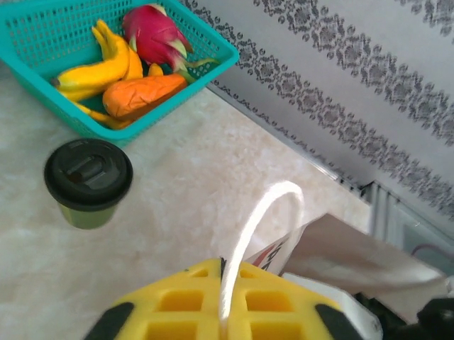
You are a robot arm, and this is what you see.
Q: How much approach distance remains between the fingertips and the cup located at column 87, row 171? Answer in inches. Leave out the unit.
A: 7.5
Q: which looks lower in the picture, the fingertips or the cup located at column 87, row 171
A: The fingertips.
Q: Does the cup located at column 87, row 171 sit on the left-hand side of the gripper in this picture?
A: Yes.
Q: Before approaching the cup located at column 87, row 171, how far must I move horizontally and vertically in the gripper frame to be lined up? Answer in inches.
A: 5.6 left, 2.2 down
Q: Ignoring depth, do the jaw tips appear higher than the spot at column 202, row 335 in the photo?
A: Yes.
